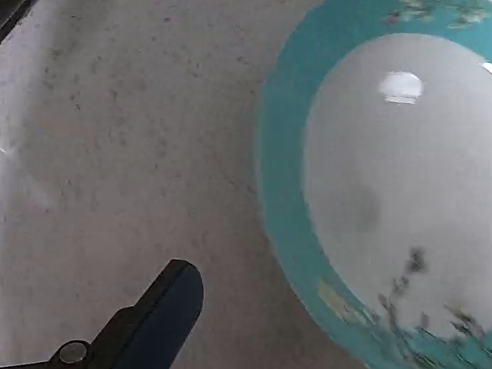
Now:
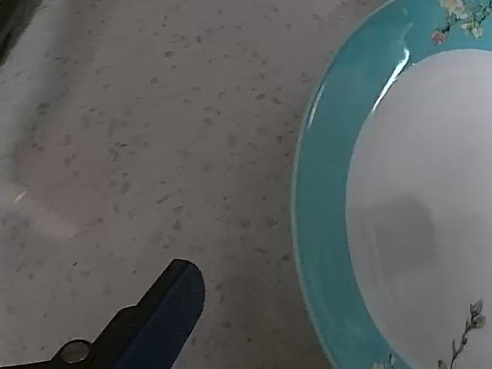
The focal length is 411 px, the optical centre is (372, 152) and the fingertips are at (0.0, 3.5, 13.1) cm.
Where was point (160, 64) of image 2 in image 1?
[154, 32]
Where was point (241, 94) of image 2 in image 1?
[218, 61]
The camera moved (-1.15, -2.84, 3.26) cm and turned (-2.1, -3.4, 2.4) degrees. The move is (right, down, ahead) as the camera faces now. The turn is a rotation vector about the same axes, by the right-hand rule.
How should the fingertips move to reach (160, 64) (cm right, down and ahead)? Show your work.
Match in image 1: (154, 32)
Lens distortion: too large to triangulate
Depth ~ 15.1 cm
Right of the camera ~ -8.8 cm
Down from the camera ~ -3.7 cm
From the fingertips = (right, down, depth) - fingertips = (-8.8, -3.7, 15.1) - (0.0, 3.5, 13.1) = (-8.8, -7.2, 2.0) cm
Between the fingers? no
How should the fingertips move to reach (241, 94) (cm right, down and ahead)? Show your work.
Match in image 1: (218, 61)
Lens distortion: too large to triangulate
Depth ~ 16.1 cm
Right of the camera ~ -5.4 cm
Down from the camera ~ -2.4 cm
From the fingertips = (right, down, depth) - fingertips = (-5.4, -2.4, 16.1) - (0.0, 3.5, 13.1) = (-5.4, -5.9, 3.0) cm
Between the fingers? no
